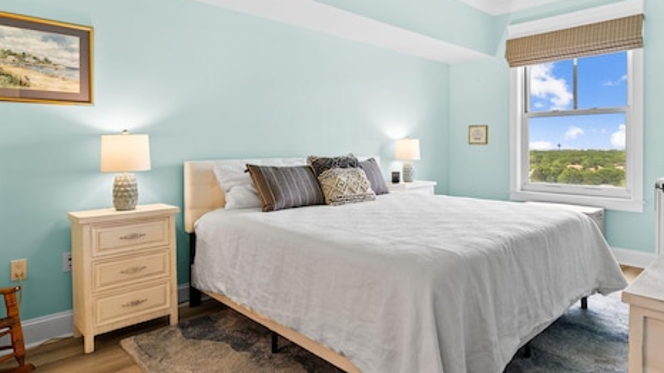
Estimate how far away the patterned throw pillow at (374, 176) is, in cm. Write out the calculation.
Edges: (366, 158), (383, 194)
Real size: about 35.9 cm
Apparent size = sqrt((383 - 366)^2 + (194 - 158)^2) = 40 px
Focal length: about 420 px
Depth = focal length * real size / apparent size = 420 * 35.9 / 40 = 376.9 cm
